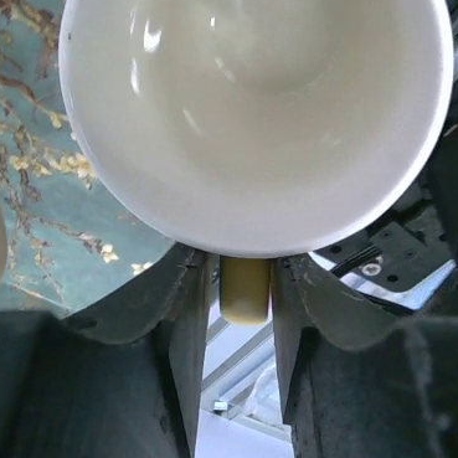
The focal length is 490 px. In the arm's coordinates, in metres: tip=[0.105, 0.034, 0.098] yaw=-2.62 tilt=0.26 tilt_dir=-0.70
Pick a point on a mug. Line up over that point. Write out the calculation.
Mug: at (257, 51)
Spot straight below the gripper: (240, 237)
Offset right in the image ≈ 0.002 m
Offset up in the image ≈ 0.050 m
Image right, in the arm's axes = (cos(yaw), sin(yaw)) = (cos(-2.62), sin(-2.62)) = (-0.867, -0.498)
Image up, in the arm's axes = (-sin(yaw), cos(yaw)) = (0.498, -0.867)
Move = offset right × image right + offset up × image up = 0.002 × (-0.867, -0.498) + 0.050 × (0.498, -0.867) = (0.023, -0.044) m
Target = tip + move = (0.105, 0.034) + (0.023, -0.044) = (0.128, -0.010) m
Distance to move = √(0.023² + (-0.044)²) = 0.050 m
Lined up already (within 0.02 m)? 0.050 ≥ 0.02, so no
